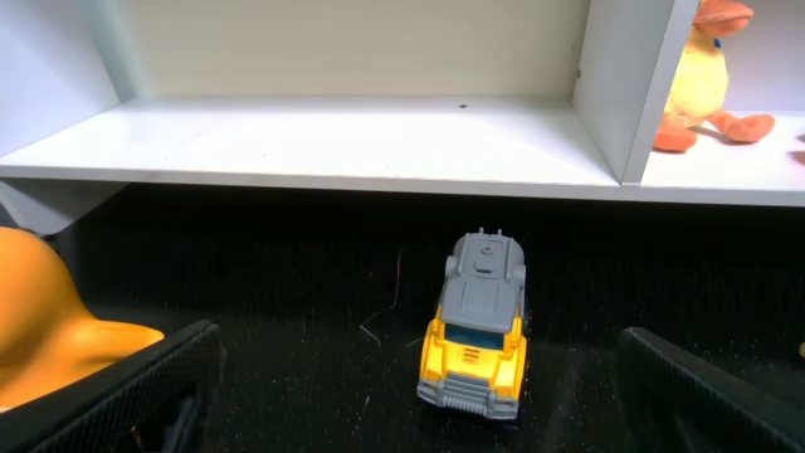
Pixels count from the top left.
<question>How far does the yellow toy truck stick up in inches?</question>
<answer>2.8</answer>
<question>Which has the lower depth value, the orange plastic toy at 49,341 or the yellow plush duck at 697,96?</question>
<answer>orange plastic toy</answer>
